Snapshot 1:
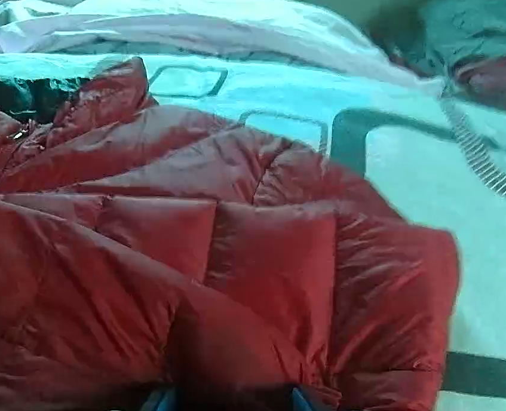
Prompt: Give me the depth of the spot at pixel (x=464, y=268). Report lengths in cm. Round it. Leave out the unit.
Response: 22

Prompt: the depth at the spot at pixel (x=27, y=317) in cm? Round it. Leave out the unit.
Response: 12

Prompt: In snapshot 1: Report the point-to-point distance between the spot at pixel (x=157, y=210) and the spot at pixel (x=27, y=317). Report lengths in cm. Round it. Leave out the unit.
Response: 8

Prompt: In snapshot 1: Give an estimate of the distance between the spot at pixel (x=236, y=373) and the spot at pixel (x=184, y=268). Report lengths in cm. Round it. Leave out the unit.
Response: 5

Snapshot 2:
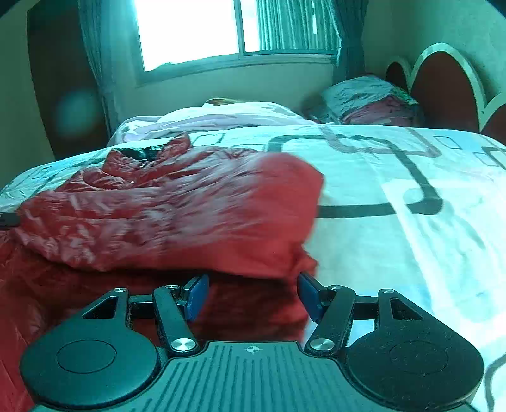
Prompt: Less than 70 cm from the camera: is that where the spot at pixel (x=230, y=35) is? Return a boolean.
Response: false

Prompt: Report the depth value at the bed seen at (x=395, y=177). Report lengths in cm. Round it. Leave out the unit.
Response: 29

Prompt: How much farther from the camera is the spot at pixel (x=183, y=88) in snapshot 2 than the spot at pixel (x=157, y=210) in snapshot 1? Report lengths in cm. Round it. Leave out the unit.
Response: 116

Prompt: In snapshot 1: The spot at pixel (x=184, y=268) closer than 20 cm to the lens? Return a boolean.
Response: true

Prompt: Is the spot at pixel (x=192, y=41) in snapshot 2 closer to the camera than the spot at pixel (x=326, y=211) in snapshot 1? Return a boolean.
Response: false

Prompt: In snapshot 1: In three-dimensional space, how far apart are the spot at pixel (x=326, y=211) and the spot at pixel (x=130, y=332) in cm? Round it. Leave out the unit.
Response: 10

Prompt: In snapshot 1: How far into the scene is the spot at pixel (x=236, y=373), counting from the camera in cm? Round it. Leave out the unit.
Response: 12

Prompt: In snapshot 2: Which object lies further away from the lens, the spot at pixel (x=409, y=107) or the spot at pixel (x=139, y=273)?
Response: spot at pixel (x=409, y=107)

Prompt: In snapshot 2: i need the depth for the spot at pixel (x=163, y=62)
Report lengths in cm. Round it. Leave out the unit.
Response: 131

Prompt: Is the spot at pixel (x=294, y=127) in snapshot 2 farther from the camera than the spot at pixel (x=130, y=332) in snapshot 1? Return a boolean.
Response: true

